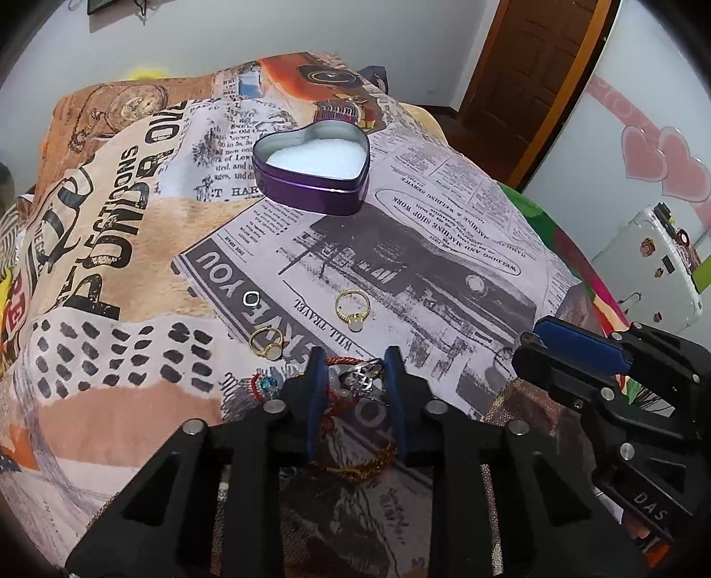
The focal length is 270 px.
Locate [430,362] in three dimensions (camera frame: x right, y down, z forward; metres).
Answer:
(0.039, 0.040, 0.137)

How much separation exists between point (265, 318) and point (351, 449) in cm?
8.3

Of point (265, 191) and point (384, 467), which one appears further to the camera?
point (265, 191)

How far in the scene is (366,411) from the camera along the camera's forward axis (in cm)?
12.1

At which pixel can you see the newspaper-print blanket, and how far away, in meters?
(444, 248), 0.192 meters

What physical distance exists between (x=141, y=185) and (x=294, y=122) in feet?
0.569

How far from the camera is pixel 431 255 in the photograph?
0.603 ft

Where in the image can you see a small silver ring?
(252, 299)

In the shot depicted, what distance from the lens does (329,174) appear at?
0.639 feet

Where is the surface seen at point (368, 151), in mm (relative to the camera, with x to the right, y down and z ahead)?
(10, -110, 205)

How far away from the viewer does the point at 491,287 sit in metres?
0.167

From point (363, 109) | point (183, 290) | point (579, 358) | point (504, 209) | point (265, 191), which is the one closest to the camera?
point (579, 358)

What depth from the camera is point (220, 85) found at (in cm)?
45.0

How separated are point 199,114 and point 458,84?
2.145 meters

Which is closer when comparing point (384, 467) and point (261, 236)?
point (384, 467)

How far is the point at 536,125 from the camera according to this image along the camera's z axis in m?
1.219

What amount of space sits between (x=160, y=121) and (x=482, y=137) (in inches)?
81.22

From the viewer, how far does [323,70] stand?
0.488 meters

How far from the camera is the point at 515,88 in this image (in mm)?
1202
